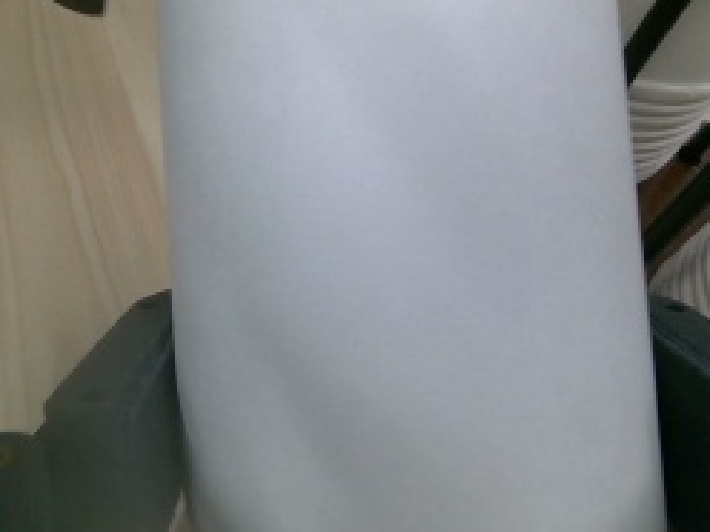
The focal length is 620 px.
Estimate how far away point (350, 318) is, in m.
0.062
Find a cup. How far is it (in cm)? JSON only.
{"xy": [407, 290], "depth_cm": 6.2}
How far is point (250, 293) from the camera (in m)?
0.065
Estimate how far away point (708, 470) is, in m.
0.071
